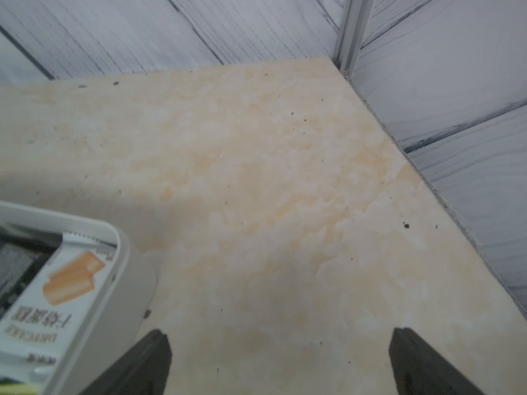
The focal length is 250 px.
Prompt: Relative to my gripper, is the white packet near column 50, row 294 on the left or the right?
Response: Left

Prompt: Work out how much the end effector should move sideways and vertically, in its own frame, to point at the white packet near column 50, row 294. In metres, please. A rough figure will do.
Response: 0.13 m to the left, 0.03 m down

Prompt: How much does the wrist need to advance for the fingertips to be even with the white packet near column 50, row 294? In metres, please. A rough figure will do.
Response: ~0.04 m

